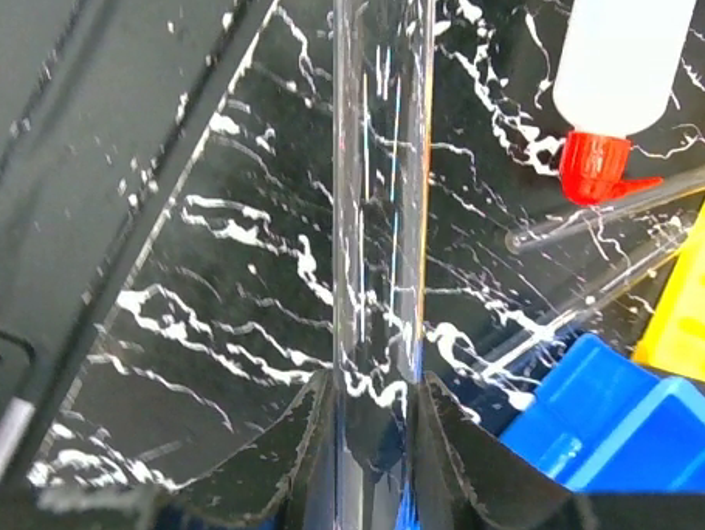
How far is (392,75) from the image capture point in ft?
0.35

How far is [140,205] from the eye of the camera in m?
0.32

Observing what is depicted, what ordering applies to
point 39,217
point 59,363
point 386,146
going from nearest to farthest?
point 386,146
point 39,217
point 59,363

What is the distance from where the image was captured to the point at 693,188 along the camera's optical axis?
378 mm

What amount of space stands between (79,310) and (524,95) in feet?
0.89

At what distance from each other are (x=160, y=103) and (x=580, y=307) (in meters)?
0.28

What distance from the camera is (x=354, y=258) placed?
0.11 meters

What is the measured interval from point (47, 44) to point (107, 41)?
0.03m

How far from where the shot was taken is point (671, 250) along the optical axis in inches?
15.37

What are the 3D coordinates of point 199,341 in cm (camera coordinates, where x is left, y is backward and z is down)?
(8.5, -34.1, 4.3)

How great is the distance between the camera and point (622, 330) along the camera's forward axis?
0.40 metres

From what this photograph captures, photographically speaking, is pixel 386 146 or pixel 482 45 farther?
pixel 482 45

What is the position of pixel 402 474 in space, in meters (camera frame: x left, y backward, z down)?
(-0.010, -0.121, 0.043)

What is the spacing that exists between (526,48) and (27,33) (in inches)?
9.83

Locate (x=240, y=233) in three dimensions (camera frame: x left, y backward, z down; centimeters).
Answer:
(6.0, -33.1, -1.7)

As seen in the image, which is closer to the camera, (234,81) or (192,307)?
(234,81)

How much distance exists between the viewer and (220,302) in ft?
1.11

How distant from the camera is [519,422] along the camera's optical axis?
0.39m

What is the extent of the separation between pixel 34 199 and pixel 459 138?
8.74 inches

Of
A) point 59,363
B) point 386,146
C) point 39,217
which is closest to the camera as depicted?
point 386,146

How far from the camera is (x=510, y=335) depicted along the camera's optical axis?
15.08 inches

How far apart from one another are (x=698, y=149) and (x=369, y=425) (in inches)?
14.05

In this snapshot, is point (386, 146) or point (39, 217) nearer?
point (386, 146)
